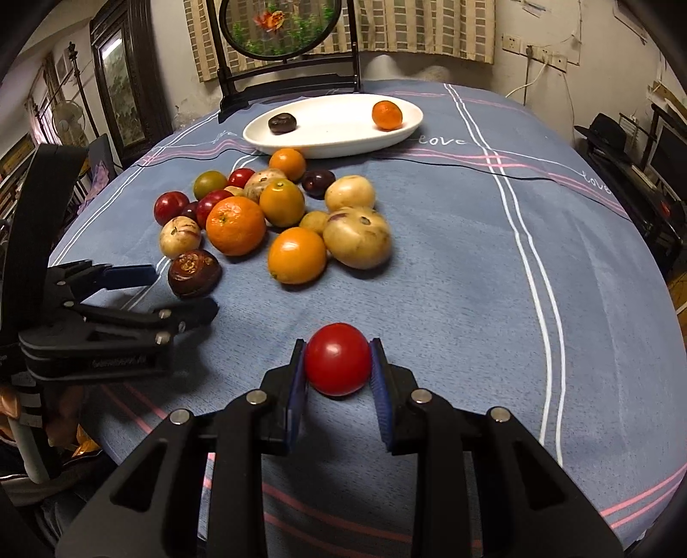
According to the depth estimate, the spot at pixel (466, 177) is 235 millimeters from the camera.
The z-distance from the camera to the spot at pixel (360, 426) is 110 millimeters.
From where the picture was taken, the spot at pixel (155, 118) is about 1090 millimeters away.
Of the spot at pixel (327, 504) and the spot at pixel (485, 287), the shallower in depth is the spot at pixel (327, 504).
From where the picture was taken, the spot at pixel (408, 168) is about 255 millimeters away.
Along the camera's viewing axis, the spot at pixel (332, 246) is 161 millimeters out.
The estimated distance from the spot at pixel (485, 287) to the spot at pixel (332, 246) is 103 millimeters.
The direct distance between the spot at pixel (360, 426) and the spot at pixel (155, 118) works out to 1840 millimeters.
